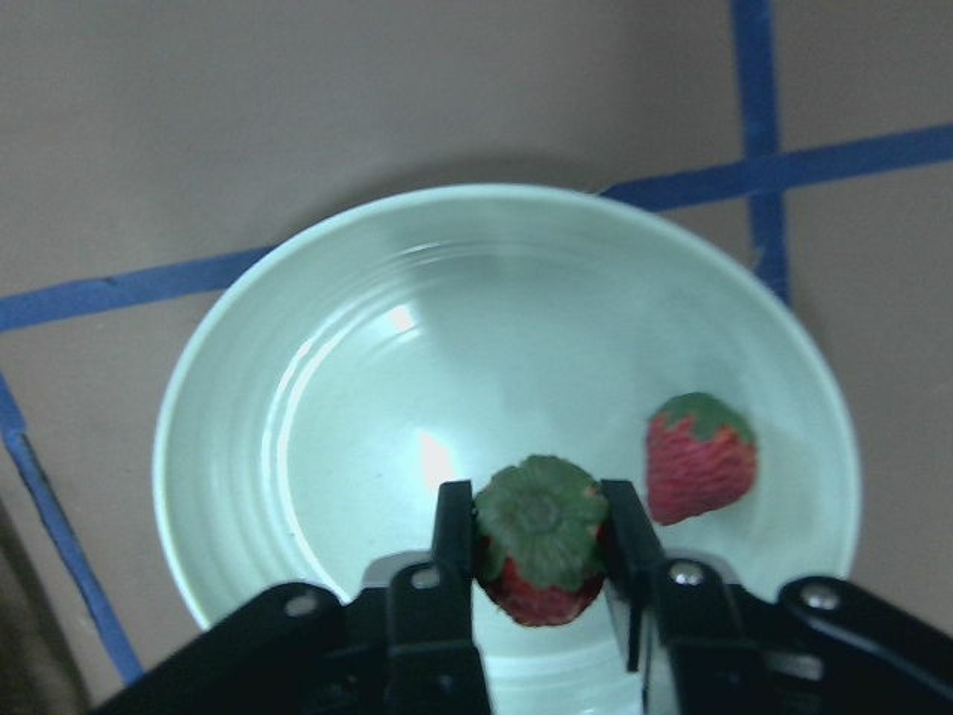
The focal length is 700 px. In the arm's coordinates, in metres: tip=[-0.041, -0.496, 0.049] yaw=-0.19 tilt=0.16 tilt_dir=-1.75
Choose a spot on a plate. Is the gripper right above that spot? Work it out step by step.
Plate: at (441, 334)
Where the gripper would land: (538, 524)
Offset right in the picture ≈ -0.025 m
Offset up in the picture ≈ 0.029 m
Picture right, in the arm's axes = (cos(yaw), sin(yaw)) = (cos(-0.19), sin(-0.19)) = (0.982, -0.189)
Picture up, in the arm's axes = (-sin(yaw), cos(yaw)) = (0.189, 0.982)
Move = offset right × picture right + offset up × picture up = -0.025 × (0.982, -0.189) + 0.029 × (0.189, 0.982) = (-0.019, 0.033) m
Goal = tip + move = (-0.041, -0.496) + (-0.019, 0.033) = (-0.060, -0.463) m
Length of the move = √((-0.019)² + 0.033²) = 0.038 m
Lined up (within 0.02 m)? 0.038 ≥ 0.02, so no
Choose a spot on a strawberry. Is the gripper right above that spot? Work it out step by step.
Strawberry: at (700, 443)
Where the gripper would land: (538, 524)
Offset right in the picture ≈ 0.045 m
Offset up in the picture ≈ 0.005 m
Picture right, in the arm's axes = (cos(yaw), sin(yaw)) = (cos(-0.19), sin(-0.19)) = (0.982, -0.189)
Picture up, in the arm's axes = (-sin(yaw), cos(yaw)) = (0.189, 0.982)
Move = offset right × picture right + offset up × picture up = 0.045 × (0.982, -0.189) + 0.005 × (0.189, 0.982) = (0.045, -0.004) m
Goal = tip + move = (-0.041, -0.496) + (0.045, -0.004) = (0.004, -0.500) m
Length of the move = √(0.045² + (-0.004)²) = 0.045 m
Lined up (within 0.02 m)? 0.045 ≥ 0.02, so no
